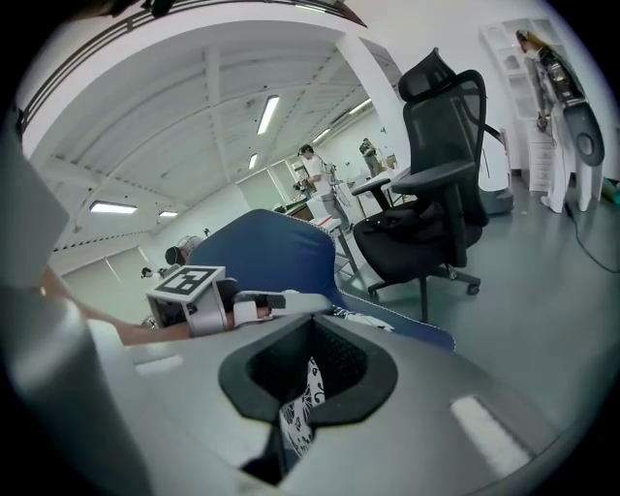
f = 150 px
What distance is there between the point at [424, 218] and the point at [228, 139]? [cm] around 378.4 centimetres
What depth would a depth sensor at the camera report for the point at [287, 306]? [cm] around 13.4 centimetres
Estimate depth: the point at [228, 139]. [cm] around 253.6 centimetres
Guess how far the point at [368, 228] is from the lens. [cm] around 71.1 centimetres
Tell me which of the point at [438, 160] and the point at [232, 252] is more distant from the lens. the point at [438, 160]
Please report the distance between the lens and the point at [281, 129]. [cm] around 337.3 centimetres
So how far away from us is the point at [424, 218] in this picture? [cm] around 45.8 centimetres
